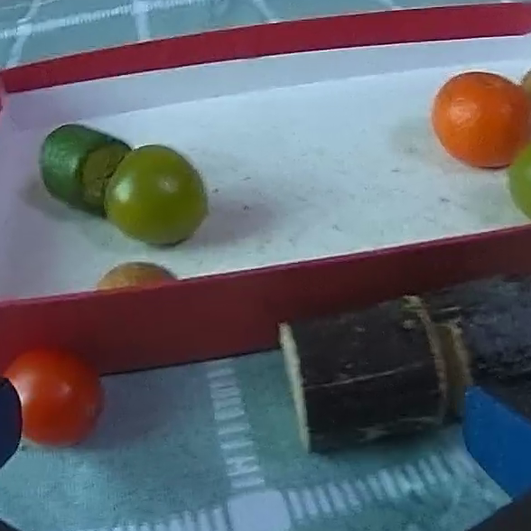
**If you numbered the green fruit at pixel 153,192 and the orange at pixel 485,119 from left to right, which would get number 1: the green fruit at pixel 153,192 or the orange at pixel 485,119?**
The green fruit

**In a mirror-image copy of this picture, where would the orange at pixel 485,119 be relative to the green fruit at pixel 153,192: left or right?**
Left

